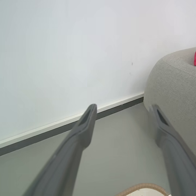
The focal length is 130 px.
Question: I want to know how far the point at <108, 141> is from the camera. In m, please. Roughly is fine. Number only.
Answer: 0.57

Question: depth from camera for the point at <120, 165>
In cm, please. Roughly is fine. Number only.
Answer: 48

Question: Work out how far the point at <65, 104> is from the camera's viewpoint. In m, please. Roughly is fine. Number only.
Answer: 0.57

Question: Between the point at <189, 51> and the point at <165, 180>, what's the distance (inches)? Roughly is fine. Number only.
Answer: 19

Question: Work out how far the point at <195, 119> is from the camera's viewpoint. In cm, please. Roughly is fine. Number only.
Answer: 34

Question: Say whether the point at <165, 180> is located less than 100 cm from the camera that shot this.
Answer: Yes.

